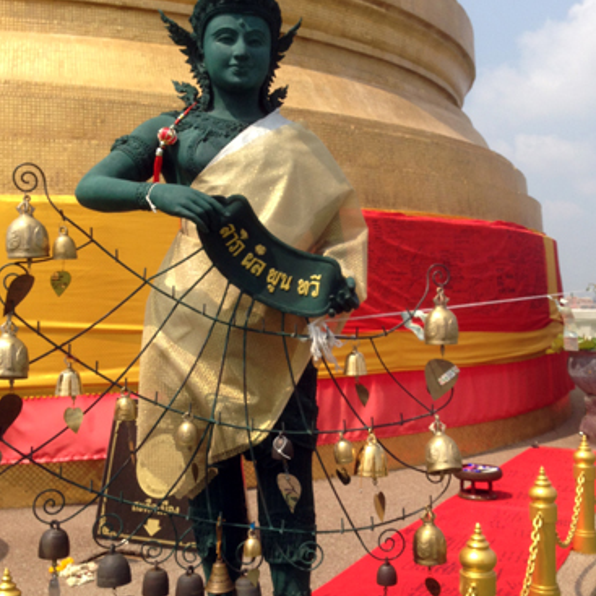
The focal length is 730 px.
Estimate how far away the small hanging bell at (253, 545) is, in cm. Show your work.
Edge pixels: (252, 523), (252, 562)
Physical size ~ 13.6 cm
Size in pixels = 562 - 523 = 39 px
Distance = focal length * physical size / size in pixels = 730 * 13.6 / 39 = 254.6 cm
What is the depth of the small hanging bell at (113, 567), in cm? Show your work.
Edge pixels: (113, 546), (113, 588)
Physical size ~ 14.7 cm
Size in pixels = 588 - 546 = 42 px
Distance = focal length * physical size / size in pixels = 730 * 14.7 / 42 = 255.5 cm
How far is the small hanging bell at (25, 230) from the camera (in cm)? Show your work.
Edge pixels: (27, 194), (27, 259)
Physical size ~ 22.0 cm
Size in pixels = 259 - 194 = 65 px
Distance = focal length * physical size / size in pixels = 730 * 22.0 / 65 = 247.1 cm
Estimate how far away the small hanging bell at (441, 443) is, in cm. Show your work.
Edge pixels: (436, 413), (441, 473)
Physical size ~ 20.3 cm
Size in pixels = sqrt((441 - 436)**2 + (473 - 413)**2) = 60 px
Distance = focal length * physical size / size in pixels = 730 * 20.3 / 60 = 247.0 cm
